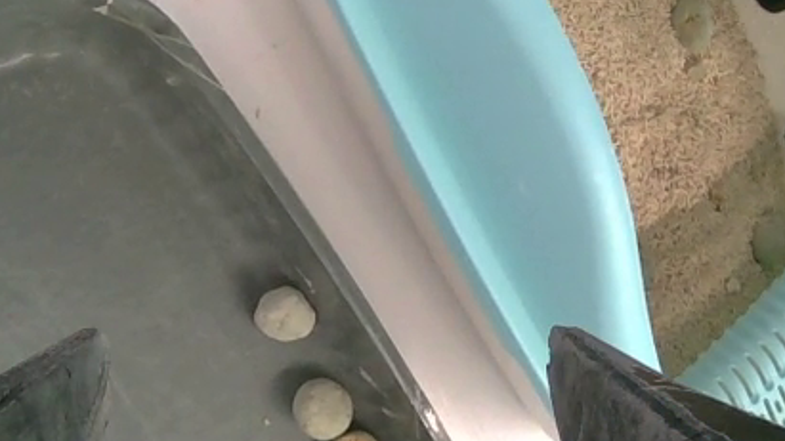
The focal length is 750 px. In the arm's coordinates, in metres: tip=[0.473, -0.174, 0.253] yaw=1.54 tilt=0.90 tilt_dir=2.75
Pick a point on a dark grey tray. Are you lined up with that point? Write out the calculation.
Dark grey tray: at (8, 167)
Where the gripper would land if it went straight down: (134, 270)
Error right in the image ≈ -0.055 m
Error up in the image ≈ 0.049 m
Image right, in the arm's axes = (cos(yaw), sin(yaw)) = (cos(1.54), sin(1.54)) = (0.031, 1.000)
Image up, in the arm's axes = (-sin(yaw), cos(yaw)) = (-1.000, 0.031)
Move = error right × image right + error up × image up = -0.055 × (0.031, 1.000) + 0.049 × (-1.000, 0.031) = (-0.051, -0.053) m
Goal = tip + move = (0.473, -0.174) + (-0.051, -0.053) = (0.422, -0.227) m
Distance to move = √((-0.051)² + (-0.053)²) = 0.074 m
Lined up (within 0.02 m)? 0.074 ≥ 0.02, so no
